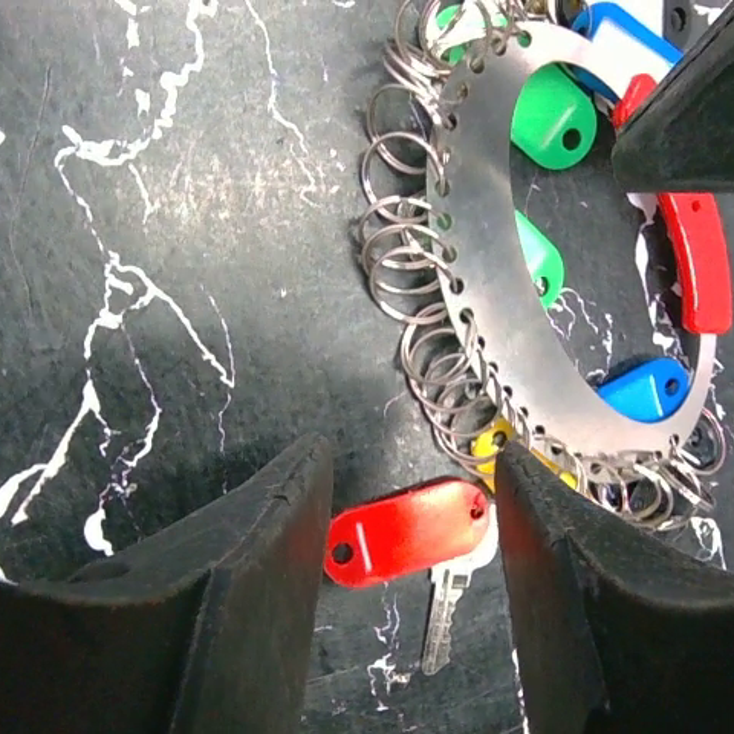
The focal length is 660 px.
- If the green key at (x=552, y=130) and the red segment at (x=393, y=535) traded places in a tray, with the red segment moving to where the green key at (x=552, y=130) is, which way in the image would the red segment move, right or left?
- Right
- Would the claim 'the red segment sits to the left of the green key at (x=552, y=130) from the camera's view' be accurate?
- Yes
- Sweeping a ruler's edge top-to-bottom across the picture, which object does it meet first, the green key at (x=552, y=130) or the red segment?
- The green key
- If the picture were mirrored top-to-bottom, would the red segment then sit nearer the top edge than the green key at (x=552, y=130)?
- Yes
